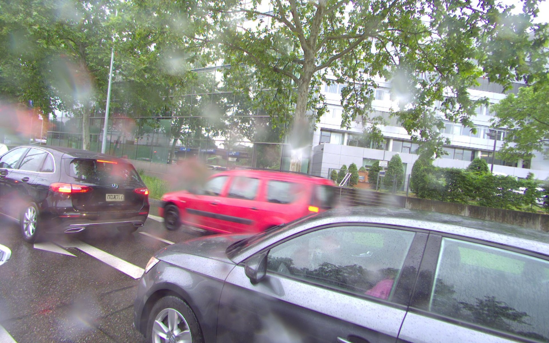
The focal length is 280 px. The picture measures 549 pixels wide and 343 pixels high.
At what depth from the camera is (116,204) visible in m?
4.86

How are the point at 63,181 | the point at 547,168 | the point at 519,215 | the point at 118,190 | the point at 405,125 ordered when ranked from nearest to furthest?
the point at 63,181 < the point at 118,190 < the point at 405,125 < the point at 519,215 < the point at 547,168

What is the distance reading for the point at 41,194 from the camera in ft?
14.2

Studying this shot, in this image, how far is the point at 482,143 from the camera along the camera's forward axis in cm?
4550

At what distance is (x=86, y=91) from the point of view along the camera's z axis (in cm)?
1731

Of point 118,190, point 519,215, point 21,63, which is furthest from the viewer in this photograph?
point 21,63

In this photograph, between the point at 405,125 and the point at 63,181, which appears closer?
the point at 63,181

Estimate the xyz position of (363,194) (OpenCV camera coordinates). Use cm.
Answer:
(573, 95, 1847)

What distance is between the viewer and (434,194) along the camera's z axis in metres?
15.7

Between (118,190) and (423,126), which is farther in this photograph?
(423,126)

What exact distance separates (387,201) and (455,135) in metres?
36.4

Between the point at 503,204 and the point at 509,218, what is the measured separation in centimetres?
82

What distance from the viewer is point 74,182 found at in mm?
4450

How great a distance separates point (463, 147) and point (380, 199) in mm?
37100

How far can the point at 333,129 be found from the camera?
4390 centimetres

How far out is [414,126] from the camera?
8365mm

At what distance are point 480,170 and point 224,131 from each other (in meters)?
27.7

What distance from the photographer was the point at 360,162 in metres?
38.0

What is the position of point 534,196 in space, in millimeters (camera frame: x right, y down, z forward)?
(12477, 801, 13588)

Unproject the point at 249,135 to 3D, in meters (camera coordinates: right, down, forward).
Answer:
(-3.26, -5.11, 34.68)

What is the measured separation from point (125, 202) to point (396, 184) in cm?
1723

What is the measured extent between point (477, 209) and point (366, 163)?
2483 centimetres

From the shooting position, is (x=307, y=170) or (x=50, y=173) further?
(x=307, y=170)
